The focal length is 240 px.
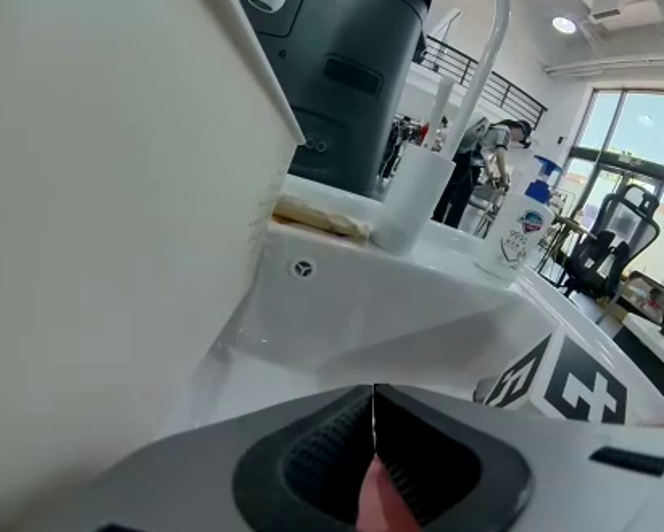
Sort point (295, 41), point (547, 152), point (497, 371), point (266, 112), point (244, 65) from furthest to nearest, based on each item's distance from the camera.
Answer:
point (547, 152), point (295, 41), point (497, 371), point (266, 112), point (244, 65)

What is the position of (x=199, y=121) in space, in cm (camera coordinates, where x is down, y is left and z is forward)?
(-3.7, 3.6, 5.6)

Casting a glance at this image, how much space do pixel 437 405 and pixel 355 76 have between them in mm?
562

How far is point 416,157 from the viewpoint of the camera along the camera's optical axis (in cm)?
21.3

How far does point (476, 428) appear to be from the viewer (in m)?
0.056

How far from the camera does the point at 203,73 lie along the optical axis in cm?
4.7

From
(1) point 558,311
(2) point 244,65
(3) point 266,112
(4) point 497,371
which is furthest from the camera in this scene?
(4) point 497,371

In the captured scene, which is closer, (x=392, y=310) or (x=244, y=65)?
(x=244, y=65)

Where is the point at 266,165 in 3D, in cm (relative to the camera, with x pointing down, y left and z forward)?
(-5.7, 3.8, 13.3)

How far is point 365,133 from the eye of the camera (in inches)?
19.38

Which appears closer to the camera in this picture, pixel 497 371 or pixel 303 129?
pixel 497 371

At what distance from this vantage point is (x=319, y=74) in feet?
1.366

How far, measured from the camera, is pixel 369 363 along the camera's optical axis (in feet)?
0.945

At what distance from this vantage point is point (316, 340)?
275 millimetres

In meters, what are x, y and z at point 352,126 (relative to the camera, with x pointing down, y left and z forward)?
(-0.301, -0.037, 0.479)

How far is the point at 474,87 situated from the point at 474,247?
8.54 inches

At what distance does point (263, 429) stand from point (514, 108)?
22.514ft

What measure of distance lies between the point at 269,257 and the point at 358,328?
12.5 cm

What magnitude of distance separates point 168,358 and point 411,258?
0.762 feet

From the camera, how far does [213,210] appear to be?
8.9 cm

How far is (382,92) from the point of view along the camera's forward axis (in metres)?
0.452

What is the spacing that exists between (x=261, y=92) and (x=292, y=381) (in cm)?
26.7

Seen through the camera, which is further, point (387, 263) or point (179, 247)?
point (387, 263)
